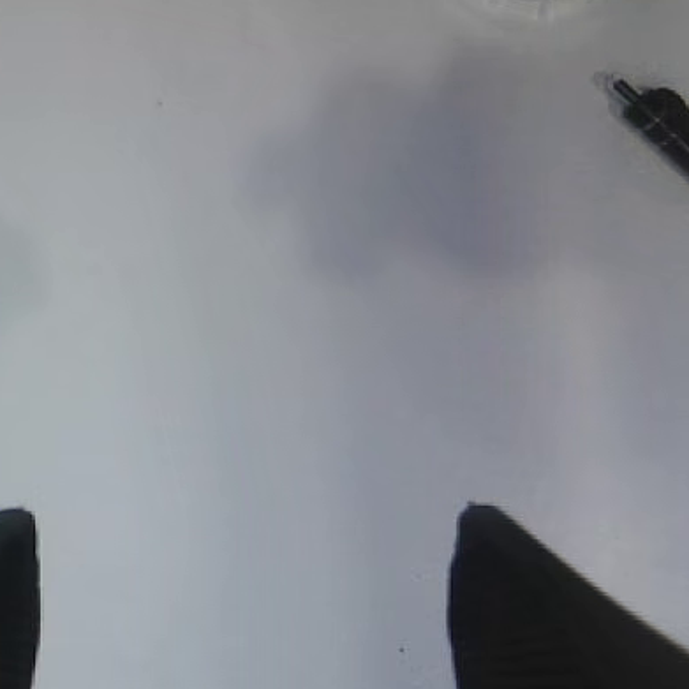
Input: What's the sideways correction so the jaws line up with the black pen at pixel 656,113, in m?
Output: right by 0.137 m
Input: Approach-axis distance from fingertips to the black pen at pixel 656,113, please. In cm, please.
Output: about 19.3 cm
